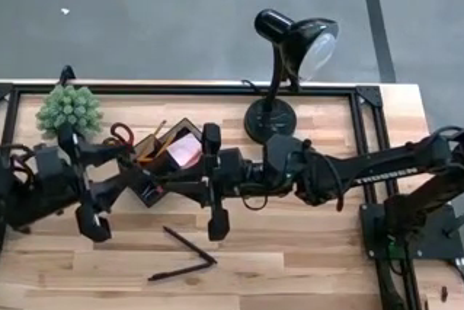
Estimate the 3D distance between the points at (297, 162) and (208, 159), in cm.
14.6
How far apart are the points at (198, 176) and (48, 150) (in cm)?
25.4
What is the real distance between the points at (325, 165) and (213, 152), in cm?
18.1
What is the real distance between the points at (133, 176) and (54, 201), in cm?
11.7
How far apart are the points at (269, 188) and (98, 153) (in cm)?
27.6
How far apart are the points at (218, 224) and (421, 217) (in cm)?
43.7
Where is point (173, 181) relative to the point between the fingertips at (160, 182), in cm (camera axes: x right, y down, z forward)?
2.1, -0.2, 0.8
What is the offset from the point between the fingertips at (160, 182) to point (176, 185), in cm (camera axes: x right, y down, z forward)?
2.6, 0.4, -1.1
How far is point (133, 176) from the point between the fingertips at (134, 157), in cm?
2.9
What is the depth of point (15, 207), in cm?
66.5
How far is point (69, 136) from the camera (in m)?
0.685
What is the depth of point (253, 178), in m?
0.734
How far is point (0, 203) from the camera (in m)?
0.625
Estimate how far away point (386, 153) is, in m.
0.702
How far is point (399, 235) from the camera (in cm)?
90.8
